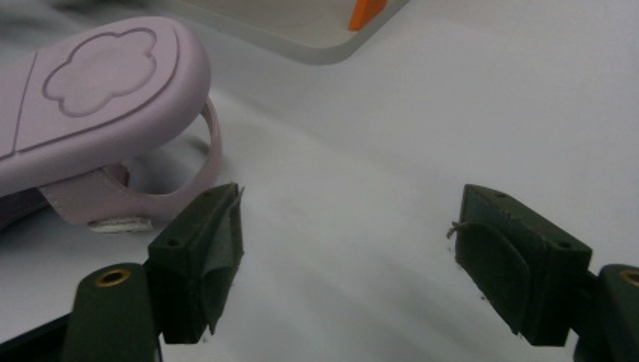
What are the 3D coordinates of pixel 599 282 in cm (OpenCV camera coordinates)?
(5.3, 1.9, 6.1)

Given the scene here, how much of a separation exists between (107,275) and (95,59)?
0.264ft

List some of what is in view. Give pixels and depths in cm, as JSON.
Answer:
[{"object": "flower-embossed sole", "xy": [97, 98], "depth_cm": 9.9}]

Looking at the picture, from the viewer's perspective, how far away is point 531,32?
0.227m

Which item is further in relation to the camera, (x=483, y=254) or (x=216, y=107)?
(x=216, y=107)

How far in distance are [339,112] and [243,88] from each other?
6.2 centimetres

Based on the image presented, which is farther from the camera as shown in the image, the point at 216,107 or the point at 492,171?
the point at 216,107

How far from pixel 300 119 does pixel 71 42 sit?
10.4 centimetres

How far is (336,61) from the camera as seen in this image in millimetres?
211

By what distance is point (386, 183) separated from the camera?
155 millimetres

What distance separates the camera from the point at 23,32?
0.246 metres

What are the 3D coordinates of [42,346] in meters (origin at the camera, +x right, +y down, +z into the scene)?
(-0.048, 0.029, 0.057)

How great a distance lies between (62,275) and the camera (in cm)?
13.3

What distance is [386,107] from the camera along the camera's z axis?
0.186 metres

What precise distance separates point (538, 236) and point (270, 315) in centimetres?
9.2

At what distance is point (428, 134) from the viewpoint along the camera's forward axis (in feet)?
0.566

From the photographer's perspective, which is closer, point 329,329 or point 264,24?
point 329,329

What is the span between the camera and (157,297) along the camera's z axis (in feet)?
0.217
